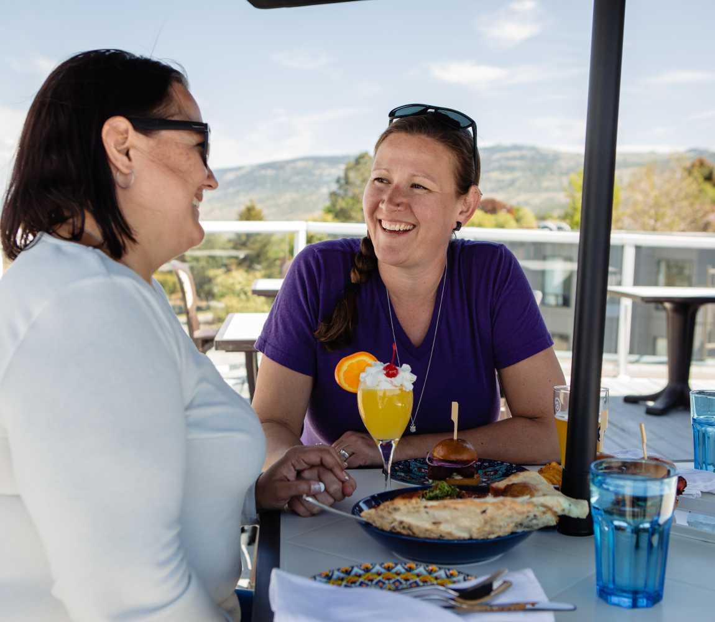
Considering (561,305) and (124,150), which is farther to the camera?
(561,305)

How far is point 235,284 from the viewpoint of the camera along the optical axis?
711 centimetres

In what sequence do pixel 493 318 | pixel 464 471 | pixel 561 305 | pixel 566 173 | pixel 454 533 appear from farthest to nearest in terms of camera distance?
pixel 566 173, pixel 561 305, pixel 493 318, pixel 464 471, pixel 454 533

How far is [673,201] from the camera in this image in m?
16.1

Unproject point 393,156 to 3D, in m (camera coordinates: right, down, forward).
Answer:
(0.10, -0.44, 2.13)

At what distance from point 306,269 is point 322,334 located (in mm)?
252

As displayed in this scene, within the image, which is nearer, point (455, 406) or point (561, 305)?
point (455, 406)

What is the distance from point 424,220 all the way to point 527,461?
0.71 m

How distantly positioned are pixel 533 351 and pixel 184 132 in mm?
1209

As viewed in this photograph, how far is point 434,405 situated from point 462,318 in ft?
0.85

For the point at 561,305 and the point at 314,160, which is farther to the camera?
the point at 314,160

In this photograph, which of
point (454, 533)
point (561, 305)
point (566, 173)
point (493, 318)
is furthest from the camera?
point (566, 173)

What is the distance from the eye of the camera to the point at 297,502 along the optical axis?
138 centimetres

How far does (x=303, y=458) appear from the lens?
146 cm

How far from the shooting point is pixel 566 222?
53.1 ft

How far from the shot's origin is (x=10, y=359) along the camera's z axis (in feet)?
3.13

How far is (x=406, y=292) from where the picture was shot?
85.7 inches

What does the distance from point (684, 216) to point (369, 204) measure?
1553 cm

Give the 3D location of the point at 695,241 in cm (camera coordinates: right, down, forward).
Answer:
(328, -67, 730)

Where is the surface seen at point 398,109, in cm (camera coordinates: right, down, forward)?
(12, -58, 219)

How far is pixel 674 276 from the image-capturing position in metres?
7.27

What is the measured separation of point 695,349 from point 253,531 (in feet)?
19.0

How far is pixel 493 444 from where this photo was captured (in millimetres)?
1890
